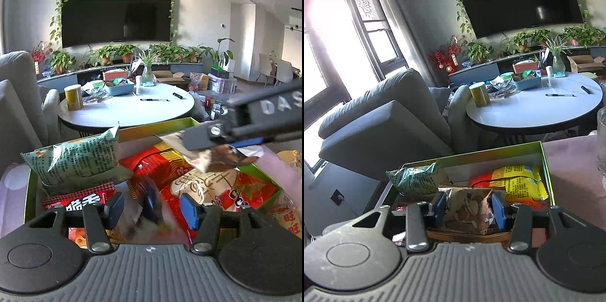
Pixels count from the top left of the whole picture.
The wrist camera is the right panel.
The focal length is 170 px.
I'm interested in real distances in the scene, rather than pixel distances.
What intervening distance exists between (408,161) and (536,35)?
2097 millimetres

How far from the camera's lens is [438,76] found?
2186 millimetres

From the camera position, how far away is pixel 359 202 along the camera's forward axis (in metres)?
1.071

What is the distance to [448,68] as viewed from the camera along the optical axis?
6.881ft

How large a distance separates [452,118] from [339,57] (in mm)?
1324

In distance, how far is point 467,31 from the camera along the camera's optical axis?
6.172 ft

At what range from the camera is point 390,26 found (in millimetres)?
1654

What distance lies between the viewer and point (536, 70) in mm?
922

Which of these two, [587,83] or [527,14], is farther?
[527,14]

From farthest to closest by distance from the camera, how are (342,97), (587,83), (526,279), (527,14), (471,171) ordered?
(527,14)
(342,97)
(587,83)
(471,171)
(526,279)

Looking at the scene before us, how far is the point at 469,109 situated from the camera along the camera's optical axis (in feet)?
2.897

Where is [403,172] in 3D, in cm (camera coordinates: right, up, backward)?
(-9.0, -3.6, -29.1)

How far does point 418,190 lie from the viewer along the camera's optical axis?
262mm

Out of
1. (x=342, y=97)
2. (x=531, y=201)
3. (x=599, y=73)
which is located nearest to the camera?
(x=531, y=201)

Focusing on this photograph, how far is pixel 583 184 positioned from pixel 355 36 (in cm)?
207.7

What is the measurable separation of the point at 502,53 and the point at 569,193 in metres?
2.210

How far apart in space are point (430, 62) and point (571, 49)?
186.7cm

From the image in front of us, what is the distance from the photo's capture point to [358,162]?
0.674 metres

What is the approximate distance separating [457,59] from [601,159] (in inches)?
87.34

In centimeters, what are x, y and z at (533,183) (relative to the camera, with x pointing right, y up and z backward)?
(10.9, -4.6, -22.2)

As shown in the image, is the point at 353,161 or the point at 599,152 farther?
the point at 353,161

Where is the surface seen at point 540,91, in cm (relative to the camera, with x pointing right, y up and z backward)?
(42.3, 30.6, -76.0)
